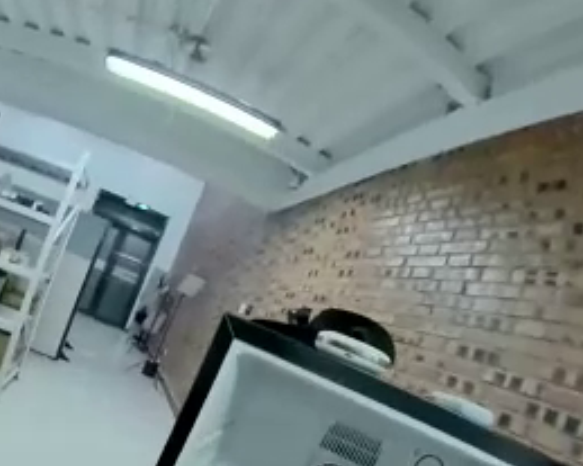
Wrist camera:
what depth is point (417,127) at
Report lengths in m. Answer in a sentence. In camera coordinates, point (417,127) has a depth of 2.212 m.
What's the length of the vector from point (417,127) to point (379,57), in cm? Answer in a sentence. Going straight from point (417,127) to point (379,57) covers 46.1 cm.
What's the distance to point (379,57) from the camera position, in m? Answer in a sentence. Relative to the camera, point (379,57) sits at a depth of 2.044 m.
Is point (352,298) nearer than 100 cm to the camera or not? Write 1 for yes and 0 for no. 0
